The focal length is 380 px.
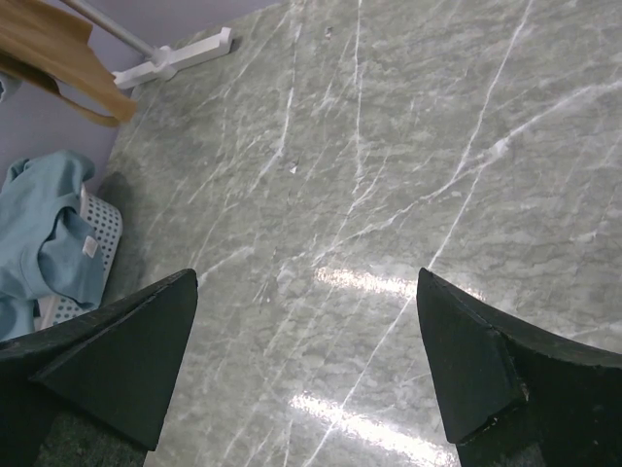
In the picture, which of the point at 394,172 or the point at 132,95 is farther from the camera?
the point at 132,95

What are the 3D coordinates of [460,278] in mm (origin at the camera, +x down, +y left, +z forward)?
(40, -120, 324)

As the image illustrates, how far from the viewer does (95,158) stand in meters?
0.795

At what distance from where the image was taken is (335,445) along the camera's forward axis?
342mm

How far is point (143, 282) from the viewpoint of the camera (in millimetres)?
580

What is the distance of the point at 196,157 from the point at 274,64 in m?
0.183

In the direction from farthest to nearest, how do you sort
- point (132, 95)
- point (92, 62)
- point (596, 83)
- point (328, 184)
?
point (132, 95) > point (92, 62) > point (328, 184) > point (596, 83)

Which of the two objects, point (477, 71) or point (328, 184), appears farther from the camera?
point (328, 184)

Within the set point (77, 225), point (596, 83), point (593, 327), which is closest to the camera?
point (593, 327)

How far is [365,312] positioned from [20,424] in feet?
1.041

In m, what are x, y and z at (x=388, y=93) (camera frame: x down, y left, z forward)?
(-0.153, -0.077, 0.423)

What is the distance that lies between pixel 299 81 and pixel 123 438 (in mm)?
488

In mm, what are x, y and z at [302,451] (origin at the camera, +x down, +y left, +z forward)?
(208, 15, 358)

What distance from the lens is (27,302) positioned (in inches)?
21.11

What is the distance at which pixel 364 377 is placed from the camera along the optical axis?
1.132 ft

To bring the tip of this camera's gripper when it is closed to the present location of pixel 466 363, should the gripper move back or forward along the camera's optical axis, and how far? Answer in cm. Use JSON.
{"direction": "back", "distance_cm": 5.1}

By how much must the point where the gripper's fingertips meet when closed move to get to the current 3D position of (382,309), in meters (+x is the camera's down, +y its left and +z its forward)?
(0.054, -0.064, 0.205)

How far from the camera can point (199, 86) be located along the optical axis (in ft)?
2.140

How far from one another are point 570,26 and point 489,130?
11.2cm

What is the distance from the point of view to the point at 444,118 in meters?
0.376

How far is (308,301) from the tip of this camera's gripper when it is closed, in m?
0.259

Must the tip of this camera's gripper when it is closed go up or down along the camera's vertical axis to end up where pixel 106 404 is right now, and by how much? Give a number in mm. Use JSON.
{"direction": "down", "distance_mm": 21}

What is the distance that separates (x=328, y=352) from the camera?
1.222ft

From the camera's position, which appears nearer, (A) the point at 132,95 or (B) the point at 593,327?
(B) the point at 593,327

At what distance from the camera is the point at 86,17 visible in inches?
22.84

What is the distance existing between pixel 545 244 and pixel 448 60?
0.214 metres

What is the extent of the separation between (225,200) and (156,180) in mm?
192
